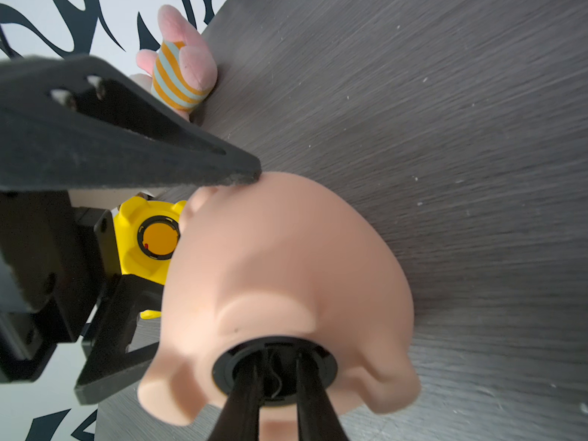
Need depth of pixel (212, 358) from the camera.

approximately 8.2 cm

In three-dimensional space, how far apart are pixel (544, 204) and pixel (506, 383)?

approximately 7.6 cm

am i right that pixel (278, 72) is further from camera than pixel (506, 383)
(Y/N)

Y

